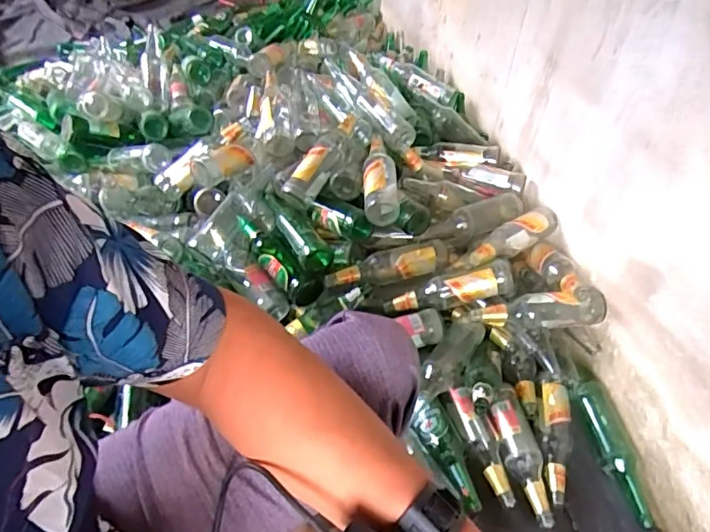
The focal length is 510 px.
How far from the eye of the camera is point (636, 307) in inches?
34.81

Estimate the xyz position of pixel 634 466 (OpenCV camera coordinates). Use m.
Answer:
(0.519, 0.374, 0.923)

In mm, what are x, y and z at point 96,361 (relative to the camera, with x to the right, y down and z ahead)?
(-152, 56, 312)

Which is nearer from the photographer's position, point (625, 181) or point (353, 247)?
point (625, 181)

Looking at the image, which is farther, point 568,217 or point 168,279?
point 568,217

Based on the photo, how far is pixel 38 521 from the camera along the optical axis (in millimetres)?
248

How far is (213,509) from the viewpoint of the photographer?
43.4 cm

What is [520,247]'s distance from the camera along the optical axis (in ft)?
3.496

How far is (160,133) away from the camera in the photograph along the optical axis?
1313 mm

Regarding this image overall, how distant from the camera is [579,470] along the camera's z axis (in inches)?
36.42

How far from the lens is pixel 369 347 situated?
46.7 cm

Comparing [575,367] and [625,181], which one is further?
[575,367]

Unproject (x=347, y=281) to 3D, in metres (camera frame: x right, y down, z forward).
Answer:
(-0.014, 0.030, 1.033)

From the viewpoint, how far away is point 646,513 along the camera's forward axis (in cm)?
87.8

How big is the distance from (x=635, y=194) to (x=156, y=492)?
0.851 meters

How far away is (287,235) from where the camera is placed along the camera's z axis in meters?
1.068

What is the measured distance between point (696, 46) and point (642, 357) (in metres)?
0.511

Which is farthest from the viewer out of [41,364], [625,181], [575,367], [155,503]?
[575,367]

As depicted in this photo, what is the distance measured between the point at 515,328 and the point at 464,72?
2.647 ft

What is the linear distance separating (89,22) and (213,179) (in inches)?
62.83

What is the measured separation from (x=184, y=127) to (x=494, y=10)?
0.808m

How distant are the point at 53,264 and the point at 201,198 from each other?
86.7 centimetres

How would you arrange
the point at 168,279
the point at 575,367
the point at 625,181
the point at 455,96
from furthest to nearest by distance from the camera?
the point at 455,96 → the point at 575,367 → the point at 625,181 → the point at 168,279
